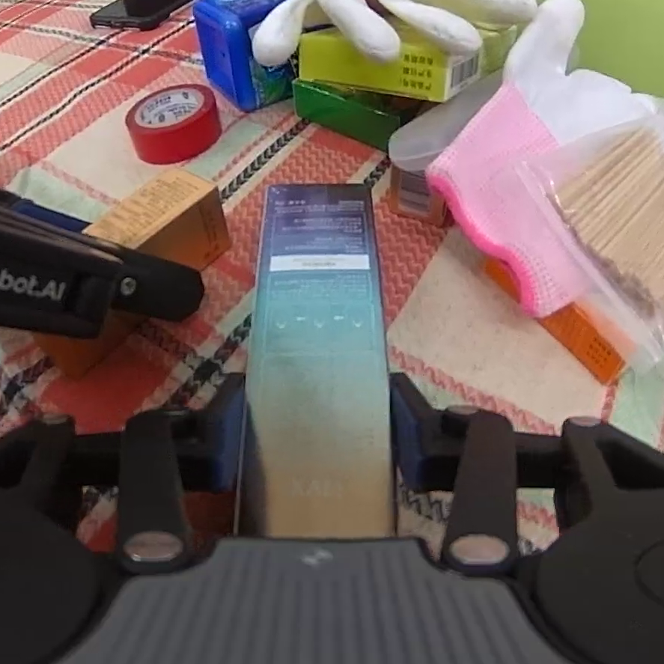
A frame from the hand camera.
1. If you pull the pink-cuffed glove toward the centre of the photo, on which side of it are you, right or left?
left
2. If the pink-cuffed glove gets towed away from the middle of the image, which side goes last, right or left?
left
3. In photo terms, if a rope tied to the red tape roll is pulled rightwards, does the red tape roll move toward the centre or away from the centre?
toward the centre
